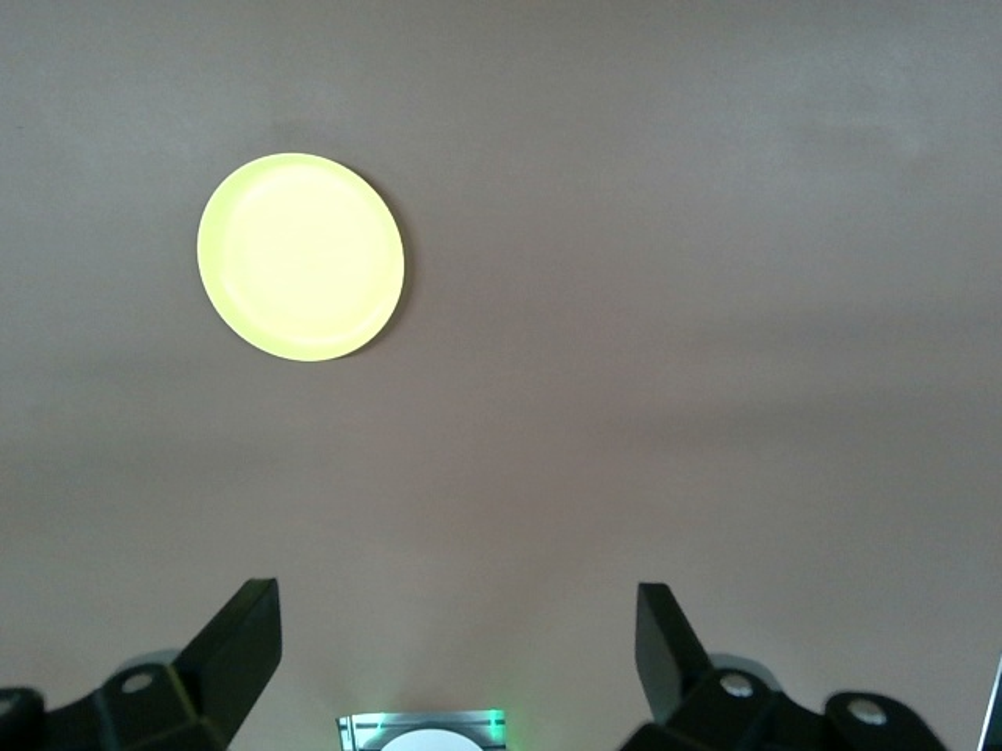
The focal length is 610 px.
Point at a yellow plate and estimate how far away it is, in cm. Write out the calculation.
Pixel: (301, 249)
Opposite edges: (198, 257), (403, 257)
Span in the image = 403 - 198 = 205 px
Real span ≈ 18.5 cm
Distance = focal length · real span / span in the image = 610 · 18.5 / 205 = 55.0 cm
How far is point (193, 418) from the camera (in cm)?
60.2
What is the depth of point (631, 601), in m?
0.66
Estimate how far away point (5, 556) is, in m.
0.64
